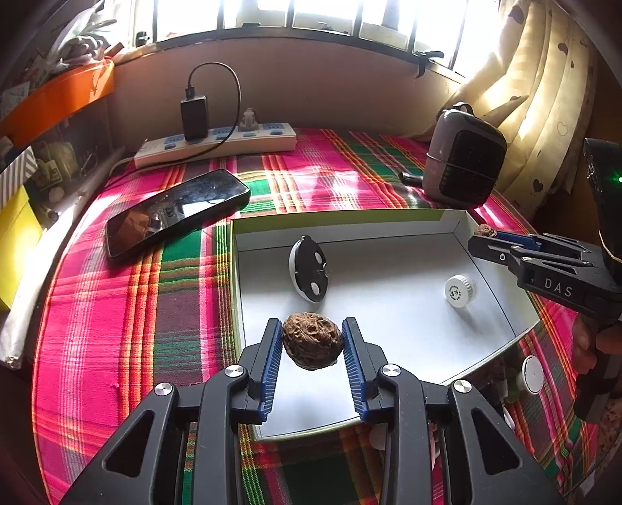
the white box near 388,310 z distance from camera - 17.3 cm
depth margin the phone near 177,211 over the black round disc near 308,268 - 4.7 cm
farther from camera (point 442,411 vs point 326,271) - point 326,271
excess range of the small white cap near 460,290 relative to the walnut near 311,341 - 6.6 cm
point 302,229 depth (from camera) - 19.3 cm
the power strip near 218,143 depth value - 29.8 cm
